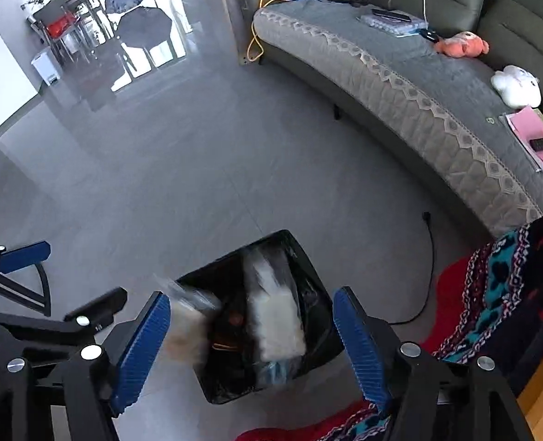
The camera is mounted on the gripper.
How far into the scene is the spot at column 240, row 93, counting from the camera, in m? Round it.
Somewhere near 1.36 metres.
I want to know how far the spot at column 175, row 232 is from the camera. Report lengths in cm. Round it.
Depth: 98 centimetres.
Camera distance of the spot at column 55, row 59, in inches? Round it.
That's 78 inches.
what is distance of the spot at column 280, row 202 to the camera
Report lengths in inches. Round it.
The camera is 39 inches from the spot at column 280, row 202.
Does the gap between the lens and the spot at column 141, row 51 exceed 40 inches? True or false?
True.
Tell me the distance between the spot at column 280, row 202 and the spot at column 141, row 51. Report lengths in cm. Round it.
I'd say 212 centimetres.
